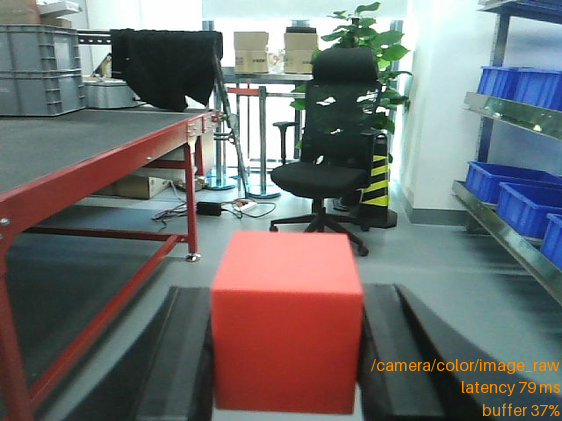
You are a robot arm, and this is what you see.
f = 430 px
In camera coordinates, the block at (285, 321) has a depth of 0.1 meters.
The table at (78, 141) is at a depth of 1.6 meters.
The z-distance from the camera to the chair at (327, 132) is 2.7 meters.
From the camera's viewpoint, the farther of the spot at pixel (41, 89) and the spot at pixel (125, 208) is the spot at pixel (125, 208).
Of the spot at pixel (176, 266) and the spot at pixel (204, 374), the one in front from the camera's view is the spot at pixel (204, 374).
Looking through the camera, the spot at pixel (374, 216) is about 2.9 meters away.
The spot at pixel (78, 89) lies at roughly 2.4 meters from the camera.
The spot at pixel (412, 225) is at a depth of 2.9 meters.
